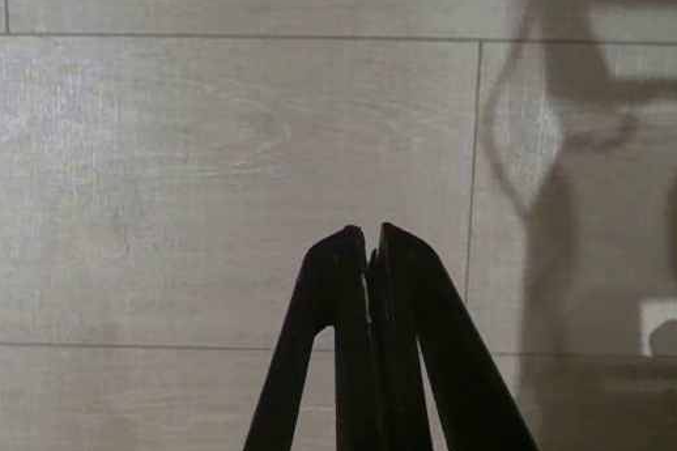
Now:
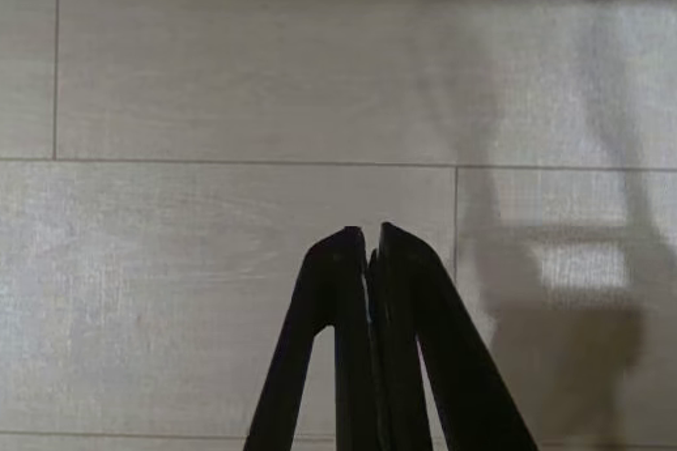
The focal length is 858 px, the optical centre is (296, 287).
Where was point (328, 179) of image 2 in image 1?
[330, 56]
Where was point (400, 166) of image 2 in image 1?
[415, 40]
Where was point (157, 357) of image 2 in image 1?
[138, 262]
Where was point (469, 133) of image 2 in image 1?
[498, 0]
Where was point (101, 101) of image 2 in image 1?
out of view
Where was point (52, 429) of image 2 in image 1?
[27, 340]
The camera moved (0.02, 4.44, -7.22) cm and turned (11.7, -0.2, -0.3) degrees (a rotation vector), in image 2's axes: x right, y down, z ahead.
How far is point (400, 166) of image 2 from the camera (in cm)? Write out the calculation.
Same point in image 1: (415, 40)
Lens distortion: small
Without the rotation = (415, 40) rotated by (-11.7, 0.2, 0.3) degrees = (414, 222)
Parallax in y = 222 - 166 = 56 px
Pixels from centre = 222 - 287 = -65 px
Depth = (focal length * move down - pixels from centre * move ahead) / parallax = (858 * 4.44 - (-65) * (-7.22)) / 56 = (3809.52 - 469.3) / 56 = 3340.22 / 56 = 59.6 cm
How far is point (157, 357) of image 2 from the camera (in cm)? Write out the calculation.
Same point in image 1: (138, 262)
Lens distortion: small
Without the rotation = (138, 262) rotated by (-11.7, 0.2, 0.3) degrees = (138, 438)
Parallax in y = 438 - 357 = 81 px
Pixels from centre = 438 - 287 = 151 px
Depth = (focal length * move down - pixels from centre * move ahead) / parallax = (858 * 4.44 - 151 * (-7.22)) / 81 = (3809.52 - (-1090.22)) / 81 = 4899.74 / 81 = 60.5 cm
